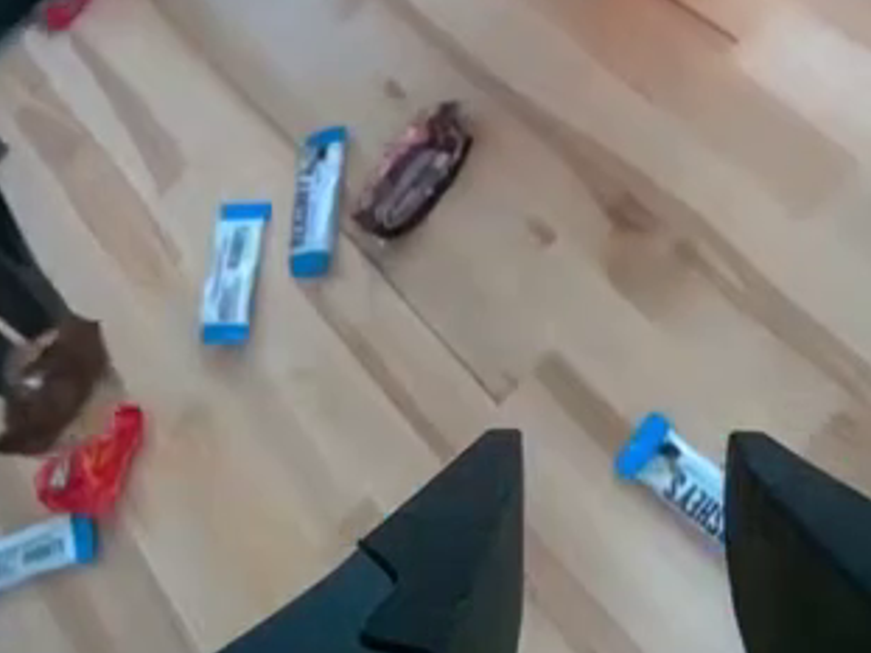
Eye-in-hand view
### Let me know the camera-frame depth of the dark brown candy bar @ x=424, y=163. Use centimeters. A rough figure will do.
53 centimeters

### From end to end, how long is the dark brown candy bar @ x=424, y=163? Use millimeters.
87 millimeters

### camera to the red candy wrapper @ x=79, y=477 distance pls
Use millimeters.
544 millimeters

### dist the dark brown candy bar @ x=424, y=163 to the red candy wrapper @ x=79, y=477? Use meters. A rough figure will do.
0.28 meters

